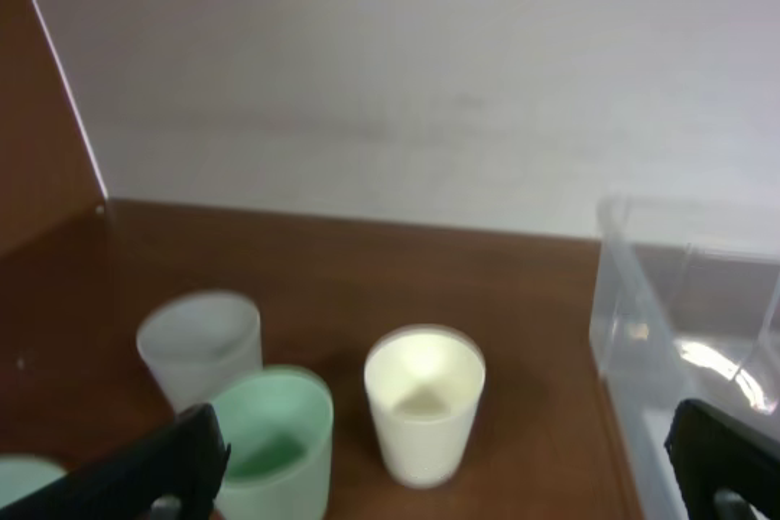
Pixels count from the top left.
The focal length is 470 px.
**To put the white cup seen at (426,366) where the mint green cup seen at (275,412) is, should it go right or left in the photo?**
left

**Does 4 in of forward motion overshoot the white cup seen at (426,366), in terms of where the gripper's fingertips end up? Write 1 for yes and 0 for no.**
0

